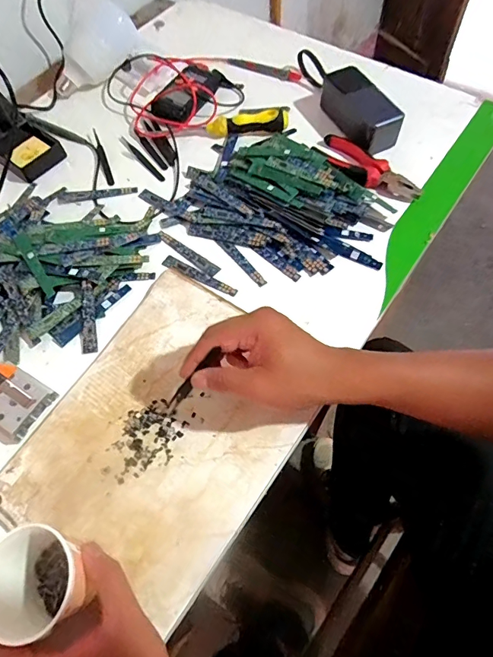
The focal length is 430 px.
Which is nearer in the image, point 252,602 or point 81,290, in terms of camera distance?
point 81,290

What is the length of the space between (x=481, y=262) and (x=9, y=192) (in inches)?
48.48

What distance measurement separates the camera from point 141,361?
45.0 cm

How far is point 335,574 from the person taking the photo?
0.901m

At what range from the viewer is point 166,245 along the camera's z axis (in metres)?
0.530

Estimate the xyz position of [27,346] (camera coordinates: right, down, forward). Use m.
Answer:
(-0.241, 0.020, 0.468)

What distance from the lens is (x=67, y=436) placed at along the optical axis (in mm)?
414

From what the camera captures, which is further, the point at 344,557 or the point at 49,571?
the point at 344,557

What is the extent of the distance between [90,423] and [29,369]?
0.101 metres

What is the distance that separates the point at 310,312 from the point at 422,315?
0.862 metres

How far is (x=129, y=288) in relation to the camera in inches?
19.69

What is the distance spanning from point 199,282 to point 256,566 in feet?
2.238

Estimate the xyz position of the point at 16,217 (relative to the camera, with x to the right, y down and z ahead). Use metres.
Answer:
(-0.291, -0.140, 0.540)

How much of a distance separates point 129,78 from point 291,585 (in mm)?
993

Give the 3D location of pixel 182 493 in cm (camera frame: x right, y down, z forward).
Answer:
(-5.8, 15.0, 38.6)

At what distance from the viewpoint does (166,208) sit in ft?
1.810

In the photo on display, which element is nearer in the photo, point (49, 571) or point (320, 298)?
point (49, 571)

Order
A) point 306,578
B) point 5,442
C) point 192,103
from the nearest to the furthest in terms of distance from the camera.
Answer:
point 5,442 → point 192,103 → point 306,578

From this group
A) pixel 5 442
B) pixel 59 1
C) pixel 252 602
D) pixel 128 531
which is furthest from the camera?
pixel 252 602

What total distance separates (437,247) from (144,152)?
99.5 cm

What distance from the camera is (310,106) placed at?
647mm

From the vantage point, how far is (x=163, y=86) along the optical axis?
665mm

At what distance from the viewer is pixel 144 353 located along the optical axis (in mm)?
455
